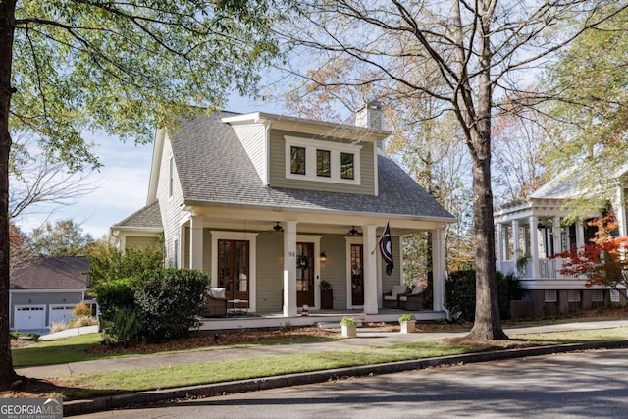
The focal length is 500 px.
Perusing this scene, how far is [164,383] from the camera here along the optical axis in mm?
7184

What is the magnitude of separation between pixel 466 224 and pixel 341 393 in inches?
983

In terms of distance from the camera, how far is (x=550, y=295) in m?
18.9

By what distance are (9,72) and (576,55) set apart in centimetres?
1161

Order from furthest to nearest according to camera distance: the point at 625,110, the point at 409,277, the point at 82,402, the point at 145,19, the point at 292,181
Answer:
the point at 409,277 → the point at 292,181 → the point at 625,110 → the point at 145,19 → the point at 82,402

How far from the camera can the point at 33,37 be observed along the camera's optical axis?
11297mm

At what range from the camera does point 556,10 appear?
9.77 meters

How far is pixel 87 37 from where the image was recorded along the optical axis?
11.1m

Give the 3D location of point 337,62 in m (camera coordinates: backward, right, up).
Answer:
(-11.02, 0.51, 3.23)

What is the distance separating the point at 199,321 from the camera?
42.4 ft

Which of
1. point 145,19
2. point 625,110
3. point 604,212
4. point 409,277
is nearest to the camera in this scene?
point 145,19

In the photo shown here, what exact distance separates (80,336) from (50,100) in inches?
320

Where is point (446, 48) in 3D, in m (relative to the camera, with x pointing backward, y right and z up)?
(-11.52, 3.05, 3.69)

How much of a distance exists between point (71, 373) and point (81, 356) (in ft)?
7.89

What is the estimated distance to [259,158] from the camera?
16547 millimetres

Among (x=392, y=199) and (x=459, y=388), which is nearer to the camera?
(x=459, y=388)

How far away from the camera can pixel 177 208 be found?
650 inches

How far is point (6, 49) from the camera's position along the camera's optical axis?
7.37m

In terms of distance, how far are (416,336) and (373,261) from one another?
402 cm

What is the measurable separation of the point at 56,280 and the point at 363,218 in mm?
28356

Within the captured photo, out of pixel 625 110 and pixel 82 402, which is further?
pixel 625 110

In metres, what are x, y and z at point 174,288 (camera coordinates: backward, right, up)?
(-11.94, -3.32, -1.89)

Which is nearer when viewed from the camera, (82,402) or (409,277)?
(82,402)
